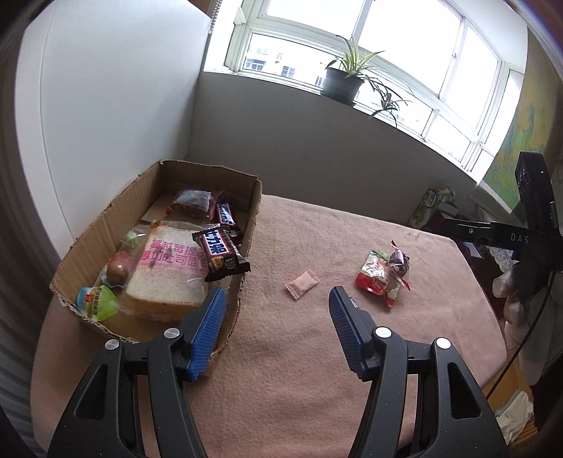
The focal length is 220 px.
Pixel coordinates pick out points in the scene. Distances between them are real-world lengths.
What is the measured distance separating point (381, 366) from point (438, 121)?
213.5cm

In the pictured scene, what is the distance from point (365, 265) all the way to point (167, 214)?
30.7 cm

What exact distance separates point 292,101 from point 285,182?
33.0 centimetres

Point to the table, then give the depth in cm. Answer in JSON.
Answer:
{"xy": [317, 352], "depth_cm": 20.2}

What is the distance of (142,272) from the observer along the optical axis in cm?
17.6

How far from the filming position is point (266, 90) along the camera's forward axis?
2.031 feet

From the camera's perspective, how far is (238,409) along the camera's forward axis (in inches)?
5.51

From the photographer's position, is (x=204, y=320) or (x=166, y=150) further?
(x=166, y=150)

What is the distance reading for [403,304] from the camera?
28.4 cm

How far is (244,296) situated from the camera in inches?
9.25

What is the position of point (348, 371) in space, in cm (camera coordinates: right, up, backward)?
(7.7, -14.8, -19.0)

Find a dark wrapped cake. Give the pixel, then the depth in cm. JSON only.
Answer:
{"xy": [194, 203], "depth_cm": 27.5}

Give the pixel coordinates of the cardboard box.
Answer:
(243, 247)

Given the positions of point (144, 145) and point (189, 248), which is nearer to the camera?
point (189, 248)

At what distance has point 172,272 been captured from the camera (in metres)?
0.186

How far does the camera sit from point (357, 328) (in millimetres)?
79

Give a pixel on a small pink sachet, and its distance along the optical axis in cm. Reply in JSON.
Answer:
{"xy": [302, 284], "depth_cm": 26.6}

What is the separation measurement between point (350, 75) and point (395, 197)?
0.618m

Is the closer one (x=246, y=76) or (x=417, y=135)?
(x=246, y=76)

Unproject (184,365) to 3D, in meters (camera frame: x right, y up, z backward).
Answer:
(-0.033, -0.047, -0.062)

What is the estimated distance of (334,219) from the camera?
40.2 cm
